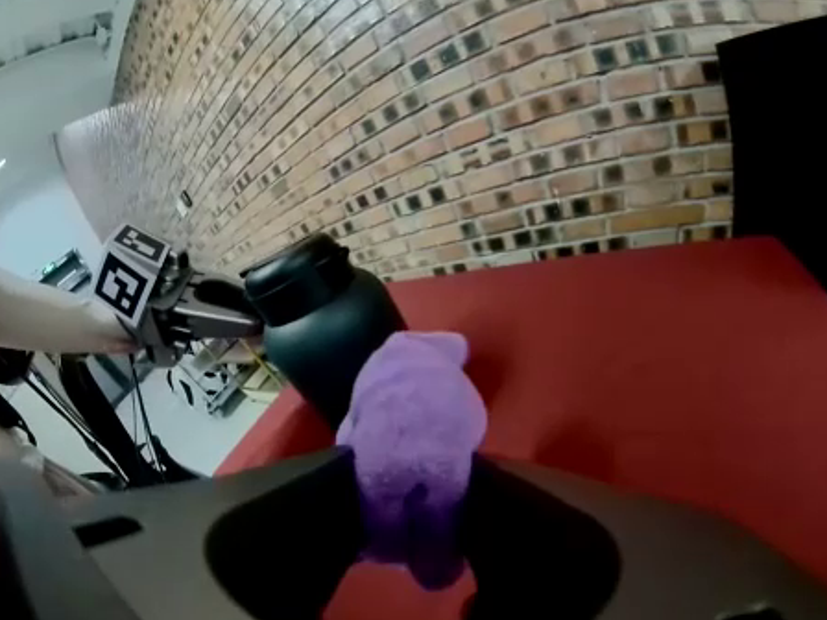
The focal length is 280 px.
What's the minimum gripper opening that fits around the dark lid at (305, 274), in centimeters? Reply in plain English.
Side to side, the width of the dark lid at (305, 274) is about 5.3 centimeters.
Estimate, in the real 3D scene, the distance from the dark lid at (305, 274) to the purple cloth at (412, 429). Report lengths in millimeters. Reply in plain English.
The dark lid at (305, 274) and the purple cloth at (412, 429) are 166 millimeters apart.
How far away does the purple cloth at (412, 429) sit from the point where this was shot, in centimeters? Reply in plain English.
Looking through the camera, the purple cloth at (412, 429) is about 8.5 centimeters away.
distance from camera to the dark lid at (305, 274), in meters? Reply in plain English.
The distance between the lens and the dark lid at (305, 274) is 0.211 meters.
